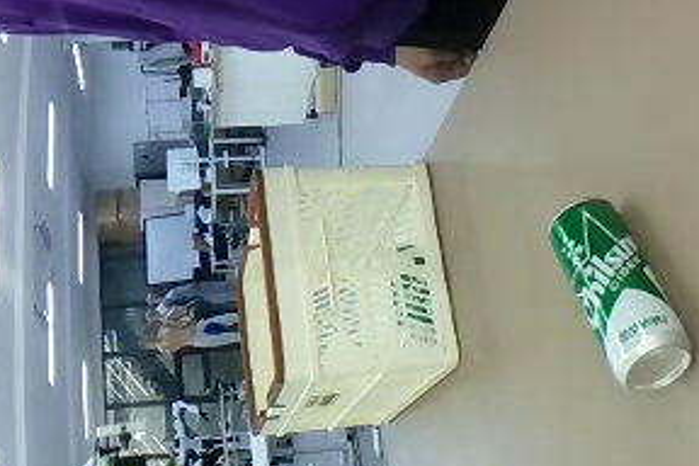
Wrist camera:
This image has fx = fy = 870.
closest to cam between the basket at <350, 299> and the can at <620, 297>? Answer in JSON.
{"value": "can"}
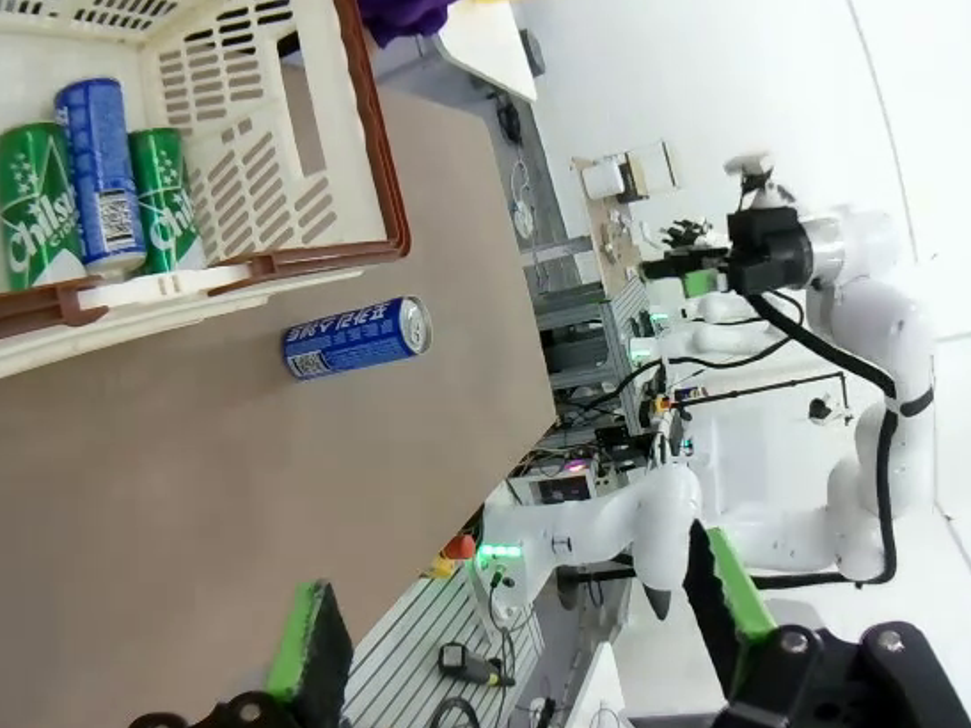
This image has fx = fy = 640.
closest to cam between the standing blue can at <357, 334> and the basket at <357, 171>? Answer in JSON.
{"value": "basket"}
